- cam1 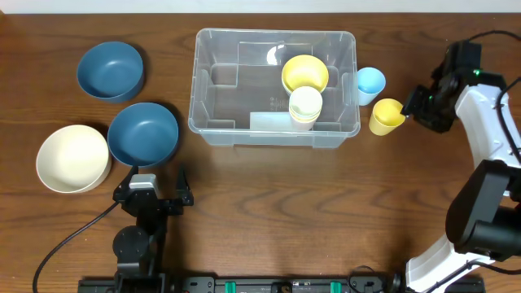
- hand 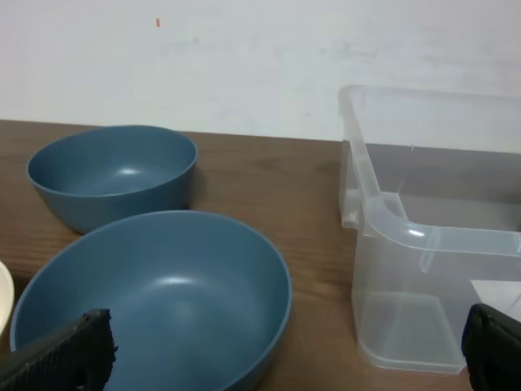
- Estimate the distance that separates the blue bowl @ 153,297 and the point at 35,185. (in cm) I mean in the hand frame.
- around 14.9 centimetres
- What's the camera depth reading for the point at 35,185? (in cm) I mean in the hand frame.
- around 34.0 centimetres
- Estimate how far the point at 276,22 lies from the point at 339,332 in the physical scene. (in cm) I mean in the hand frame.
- around 42.3 centimetres
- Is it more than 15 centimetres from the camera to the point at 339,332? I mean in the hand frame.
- yes
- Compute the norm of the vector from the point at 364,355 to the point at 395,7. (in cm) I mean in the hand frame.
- around 45.3 centimetres
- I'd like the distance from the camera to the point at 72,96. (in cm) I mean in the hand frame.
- around 60.9 centimetres
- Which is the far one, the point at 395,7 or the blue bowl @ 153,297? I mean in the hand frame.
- the point at 395,7
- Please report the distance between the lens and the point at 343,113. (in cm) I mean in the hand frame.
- around 33.0 centimetres
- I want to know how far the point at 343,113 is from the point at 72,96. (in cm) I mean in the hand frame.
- around 47.7 centimetres
